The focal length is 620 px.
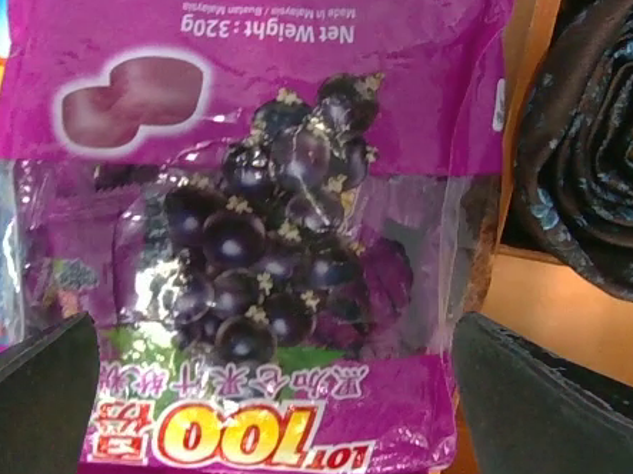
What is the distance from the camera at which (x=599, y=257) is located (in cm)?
18.1

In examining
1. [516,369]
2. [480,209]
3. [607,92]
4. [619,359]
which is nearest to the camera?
[516,369]

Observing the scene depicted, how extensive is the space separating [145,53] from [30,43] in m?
0.029

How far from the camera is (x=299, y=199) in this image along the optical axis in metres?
0.148

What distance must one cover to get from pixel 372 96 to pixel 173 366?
8.3cm

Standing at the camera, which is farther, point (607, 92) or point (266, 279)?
point (607, 92)

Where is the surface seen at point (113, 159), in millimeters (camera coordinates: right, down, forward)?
(-48, -18, 144)

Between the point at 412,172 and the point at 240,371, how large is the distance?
66 mm

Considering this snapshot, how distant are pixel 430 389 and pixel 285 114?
0.274 feet

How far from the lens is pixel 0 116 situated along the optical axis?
147 mm

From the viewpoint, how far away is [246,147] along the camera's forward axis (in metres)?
0.144

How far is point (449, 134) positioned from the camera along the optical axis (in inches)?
6.01

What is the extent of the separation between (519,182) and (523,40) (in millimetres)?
44

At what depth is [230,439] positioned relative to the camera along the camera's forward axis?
168 millimetres

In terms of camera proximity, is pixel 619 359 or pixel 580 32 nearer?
pixel 580 32

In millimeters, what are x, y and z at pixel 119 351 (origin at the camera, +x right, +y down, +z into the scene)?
(-51, 29, 155)

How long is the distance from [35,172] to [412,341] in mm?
104

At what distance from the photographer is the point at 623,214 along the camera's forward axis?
0.188 m

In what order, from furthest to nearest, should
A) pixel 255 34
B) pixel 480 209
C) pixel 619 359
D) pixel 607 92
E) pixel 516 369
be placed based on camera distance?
pixel 619 359 → pixel 607 92 → pixel 480 209 → pixel 255 34 → pixel 516 369

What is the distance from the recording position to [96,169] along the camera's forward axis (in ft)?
0.473

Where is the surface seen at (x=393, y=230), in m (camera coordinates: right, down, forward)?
(0.019, -0.002, 0.155)

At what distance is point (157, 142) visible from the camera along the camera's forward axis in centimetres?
14.3
